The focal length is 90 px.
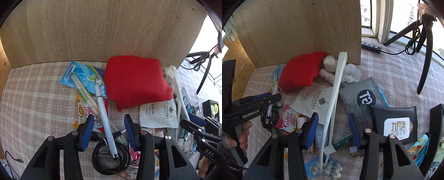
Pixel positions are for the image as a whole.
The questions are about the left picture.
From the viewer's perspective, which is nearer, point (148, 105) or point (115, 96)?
point (115, 96)

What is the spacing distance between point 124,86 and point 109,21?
0.375 feet

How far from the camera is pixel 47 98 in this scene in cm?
13.7

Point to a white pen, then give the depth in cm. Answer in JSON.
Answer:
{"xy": [104, 117], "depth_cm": 12.1}

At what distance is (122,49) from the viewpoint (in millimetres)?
150

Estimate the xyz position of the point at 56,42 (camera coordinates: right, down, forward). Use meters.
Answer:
(-0.110, -0.105, 0.125)

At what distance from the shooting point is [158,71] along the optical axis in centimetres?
13.9

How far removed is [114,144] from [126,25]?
0.188 meters

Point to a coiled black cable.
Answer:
(111,159)

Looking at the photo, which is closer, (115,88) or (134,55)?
(115,88)

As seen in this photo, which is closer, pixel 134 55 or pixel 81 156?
pixel 81 156

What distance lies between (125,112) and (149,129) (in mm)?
57

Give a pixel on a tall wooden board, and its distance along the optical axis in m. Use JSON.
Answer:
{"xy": [97, 30], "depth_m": 0.117}

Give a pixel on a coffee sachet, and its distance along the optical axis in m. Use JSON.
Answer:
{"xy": [83, 112], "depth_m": 0.128}

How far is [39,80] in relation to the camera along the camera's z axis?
147 millimetres

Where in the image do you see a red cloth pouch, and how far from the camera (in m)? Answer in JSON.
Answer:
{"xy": [136, 81], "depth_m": 0.130}

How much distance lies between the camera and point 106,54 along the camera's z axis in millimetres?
162

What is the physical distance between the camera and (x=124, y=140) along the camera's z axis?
0.127 m

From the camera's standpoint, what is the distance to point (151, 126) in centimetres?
13.5

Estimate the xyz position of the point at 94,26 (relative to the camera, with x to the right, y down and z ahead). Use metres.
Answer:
(-0.026, -0.114, 0.110)

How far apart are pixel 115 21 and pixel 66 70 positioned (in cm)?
13.8

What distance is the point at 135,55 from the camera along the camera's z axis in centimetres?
16.1
